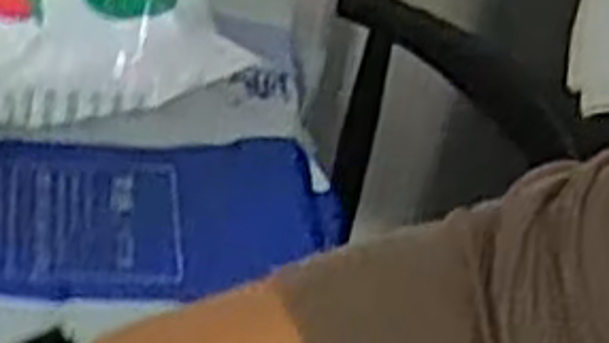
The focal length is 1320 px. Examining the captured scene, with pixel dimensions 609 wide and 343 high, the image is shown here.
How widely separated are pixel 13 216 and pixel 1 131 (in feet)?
0.215

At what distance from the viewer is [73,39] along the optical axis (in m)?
0.799

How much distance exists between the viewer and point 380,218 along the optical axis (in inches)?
46.86

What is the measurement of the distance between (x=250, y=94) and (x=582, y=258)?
55.6cm

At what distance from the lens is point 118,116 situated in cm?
83.8

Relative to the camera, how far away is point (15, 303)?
0.716 meters

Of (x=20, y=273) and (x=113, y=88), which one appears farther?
(x=113, y=88)

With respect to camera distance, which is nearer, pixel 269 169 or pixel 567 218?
pixel 567 218

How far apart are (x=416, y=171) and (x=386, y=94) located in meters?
0.088

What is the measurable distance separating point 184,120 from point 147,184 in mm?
63

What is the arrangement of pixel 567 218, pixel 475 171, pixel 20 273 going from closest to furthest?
pixel 567 218, pixel 20 273, pixel 475 171

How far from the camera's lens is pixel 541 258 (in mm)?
327

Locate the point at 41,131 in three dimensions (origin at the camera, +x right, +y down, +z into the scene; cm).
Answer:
(-16.5, -2.6, 82.1)

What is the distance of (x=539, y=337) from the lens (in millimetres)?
323

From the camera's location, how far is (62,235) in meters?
0.766

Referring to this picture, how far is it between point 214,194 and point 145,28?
0.118 meters

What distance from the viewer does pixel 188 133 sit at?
0.846 metres

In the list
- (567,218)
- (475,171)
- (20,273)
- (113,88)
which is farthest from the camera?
(475,171)

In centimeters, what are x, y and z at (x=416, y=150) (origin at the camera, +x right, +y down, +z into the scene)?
(9.5, -1.8, 114.9)

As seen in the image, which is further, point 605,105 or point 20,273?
point 605,105

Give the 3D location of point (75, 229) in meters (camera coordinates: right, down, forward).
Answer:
(-0.135, 0.034, 0.771)

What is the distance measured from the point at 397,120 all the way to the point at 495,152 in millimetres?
136

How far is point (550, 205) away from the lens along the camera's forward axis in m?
0.335
